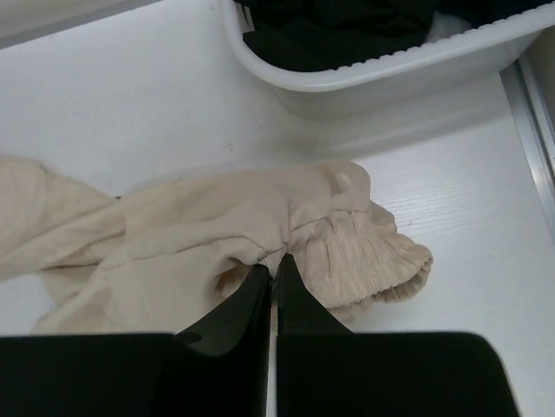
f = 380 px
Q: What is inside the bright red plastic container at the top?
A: The container is white, not red; it holds dark fabric.
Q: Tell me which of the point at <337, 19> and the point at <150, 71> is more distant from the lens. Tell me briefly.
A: Probably the point at <150, 71>.
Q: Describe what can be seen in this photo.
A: A dark gripper is closed at a piece of beige cloth with a gathered end, which lies crumpled on a white surface. Above it is part of a white plastic container with dark fabric inside.
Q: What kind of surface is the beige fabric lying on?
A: A smooth white surface
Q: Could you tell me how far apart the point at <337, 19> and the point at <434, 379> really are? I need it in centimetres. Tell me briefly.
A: About 38.5 cm.
